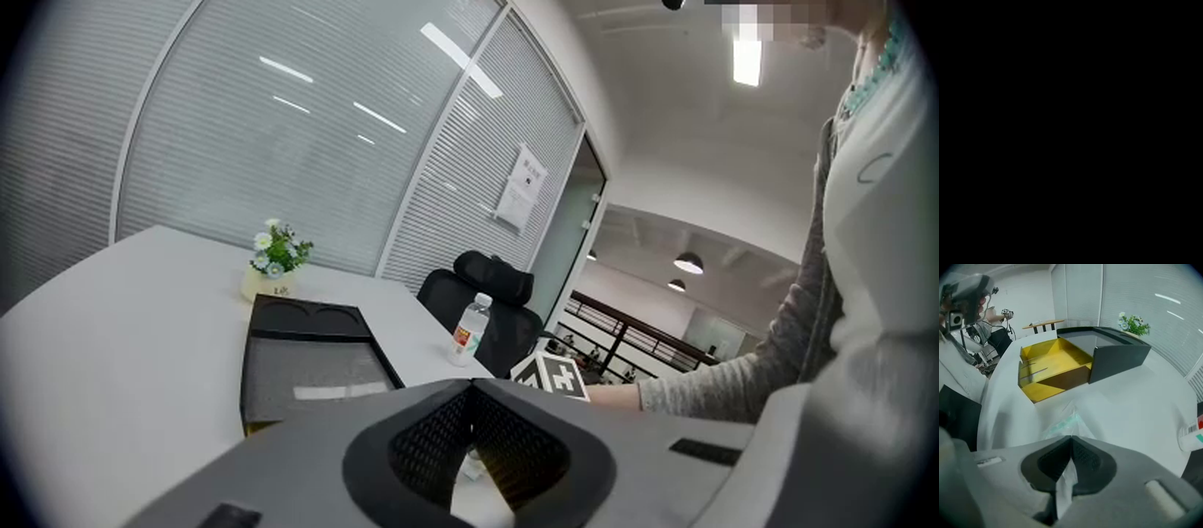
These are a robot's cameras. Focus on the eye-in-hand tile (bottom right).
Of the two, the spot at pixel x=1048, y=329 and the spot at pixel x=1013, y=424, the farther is the spot at pixel x=1048, y=329.
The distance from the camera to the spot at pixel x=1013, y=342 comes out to 44.2cm.
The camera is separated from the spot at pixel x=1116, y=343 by 16.7cm.
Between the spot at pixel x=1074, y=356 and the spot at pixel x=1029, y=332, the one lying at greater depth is the spot at pixel x=1029, y=332.
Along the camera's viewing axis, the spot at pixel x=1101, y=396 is 14.9cm out.
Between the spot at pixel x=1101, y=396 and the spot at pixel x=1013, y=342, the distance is 70.1cm.
